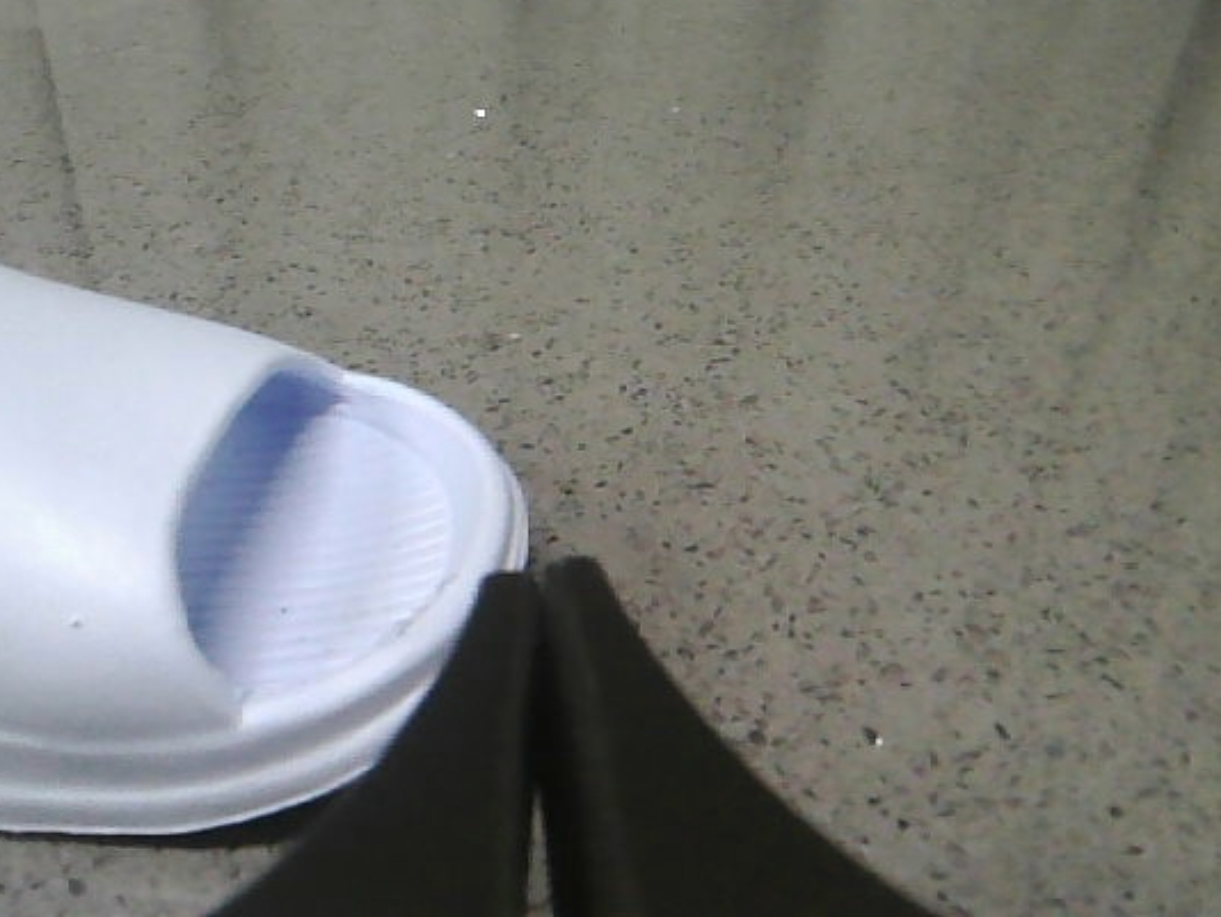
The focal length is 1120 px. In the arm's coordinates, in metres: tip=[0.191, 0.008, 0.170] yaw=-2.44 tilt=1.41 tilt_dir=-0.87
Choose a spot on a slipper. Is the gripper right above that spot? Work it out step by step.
Slipper: pixel (147, 563)
Going straight down, the gripper lands: below the picture
Gap right in the picture ≈ -0.055 m
Gap up in the picture ≈ 0.033 m
Picture right, in the arm's axes = (cos(yaw), sin(yaw)) = (cos(-2.44), sin(-2.44)) = (-0.764, -0.645)
Picture up, in the arm's axes = (-sin(yaw), cos(yaw)) = (0.645, -0.764)
Move = gap right · picture right + gap up · picture up = -0.055 · (-0.764, -0.645) + 0.033 · (0.645, -0.764) = (0.063, 0.010) m
Goal = tip + move = (0.191, 0.008) + (0.063, 0.010) = (0.254, 0.018) m
Distance to move = √(0.063² + 0.010²) = 0.064 m
Lined up (within 0.02 m)? 0.064 ≥ 0.02, so no
